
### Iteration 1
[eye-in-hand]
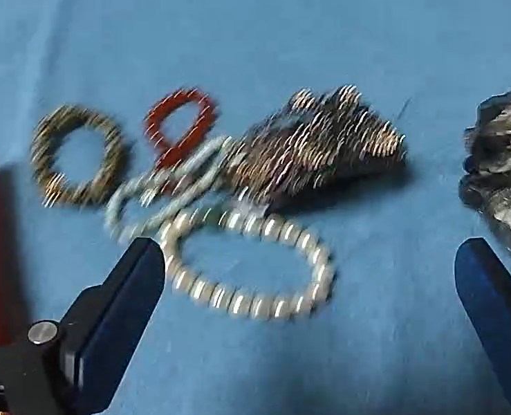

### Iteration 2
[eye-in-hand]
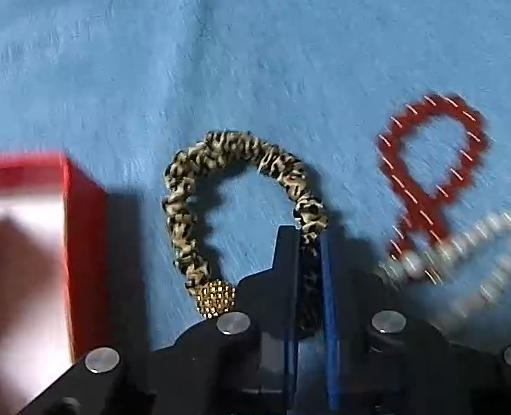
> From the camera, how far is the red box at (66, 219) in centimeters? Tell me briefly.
Roughly 11.0 cm from the viewpoint.
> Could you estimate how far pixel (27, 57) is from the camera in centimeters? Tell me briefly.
Close to 16.8 cm.
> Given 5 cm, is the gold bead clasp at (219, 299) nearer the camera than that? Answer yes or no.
No
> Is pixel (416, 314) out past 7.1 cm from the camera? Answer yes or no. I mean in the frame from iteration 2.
Yes
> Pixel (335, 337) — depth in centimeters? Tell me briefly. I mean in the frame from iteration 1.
The depth is 18.3 cm.
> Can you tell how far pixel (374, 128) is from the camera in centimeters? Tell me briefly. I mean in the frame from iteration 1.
18.8 cm from the camera.
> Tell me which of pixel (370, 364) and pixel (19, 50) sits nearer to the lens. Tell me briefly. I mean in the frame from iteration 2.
Pixel (370, 364) is closer.
